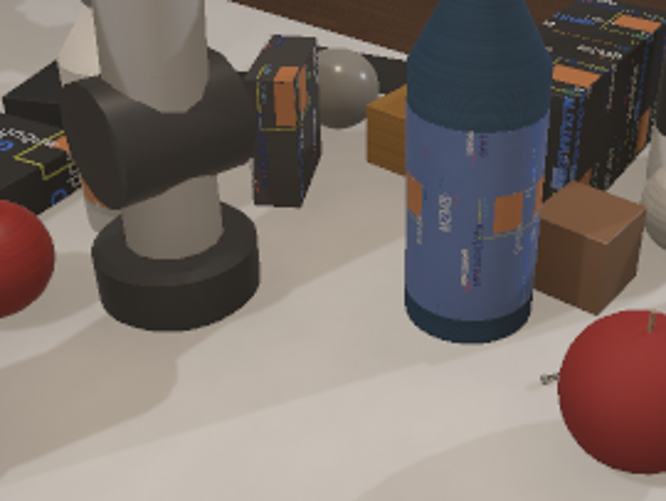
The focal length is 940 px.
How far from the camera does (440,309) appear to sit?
46.7 cm

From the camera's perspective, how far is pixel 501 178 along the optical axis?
0.42m

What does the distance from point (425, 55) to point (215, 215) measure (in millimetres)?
144

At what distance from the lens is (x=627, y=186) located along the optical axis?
597mm

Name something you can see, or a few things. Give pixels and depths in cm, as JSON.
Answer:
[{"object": "cube", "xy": [588, 245], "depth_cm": 46.9}]

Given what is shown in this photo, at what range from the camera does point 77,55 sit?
0.51m

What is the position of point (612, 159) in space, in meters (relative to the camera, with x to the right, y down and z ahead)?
(0.178, -0.058, 0.582)

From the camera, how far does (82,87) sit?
17.19 inches

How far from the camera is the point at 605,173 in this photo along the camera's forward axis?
578mm

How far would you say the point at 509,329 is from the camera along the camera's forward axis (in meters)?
0.47

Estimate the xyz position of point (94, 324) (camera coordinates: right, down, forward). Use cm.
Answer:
(-11.6, 3.6, 50.2)

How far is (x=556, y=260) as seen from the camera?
0.49 metres
